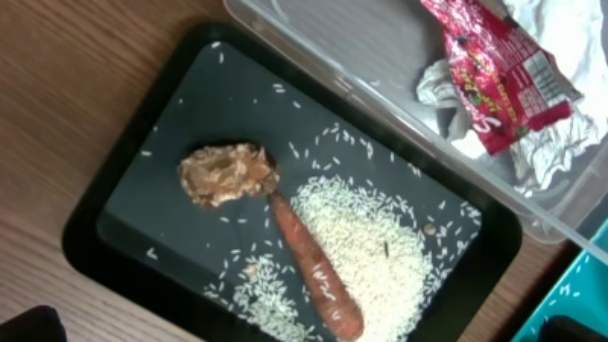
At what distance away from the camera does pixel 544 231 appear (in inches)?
15.28

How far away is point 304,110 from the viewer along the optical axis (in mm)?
352

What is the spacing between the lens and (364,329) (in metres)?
0.367

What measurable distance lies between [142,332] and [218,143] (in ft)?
0.499

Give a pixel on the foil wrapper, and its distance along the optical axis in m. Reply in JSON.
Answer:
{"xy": [482, 52], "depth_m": 0.321}

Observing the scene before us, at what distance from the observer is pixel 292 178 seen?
35.9cm

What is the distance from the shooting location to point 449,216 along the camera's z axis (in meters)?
0.377

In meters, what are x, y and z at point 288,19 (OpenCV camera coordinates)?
(-0.011, -0.105, 0.338)

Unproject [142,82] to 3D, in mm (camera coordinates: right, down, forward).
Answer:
(-111, -61, 338)

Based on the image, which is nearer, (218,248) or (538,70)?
(538,70)

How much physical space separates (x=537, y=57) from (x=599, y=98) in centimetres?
7.8

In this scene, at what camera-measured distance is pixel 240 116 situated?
0.348 meters

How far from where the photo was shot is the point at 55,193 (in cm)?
34.4

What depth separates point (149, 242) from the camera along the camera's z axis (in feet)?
1.172

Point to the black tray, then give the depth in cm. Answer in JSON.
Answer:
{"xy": [143, 174], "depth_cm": 34.8}

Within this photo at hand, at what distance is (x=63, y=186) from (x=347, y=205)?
202 mm

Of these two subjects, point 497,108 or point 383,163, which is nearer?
point 497,108
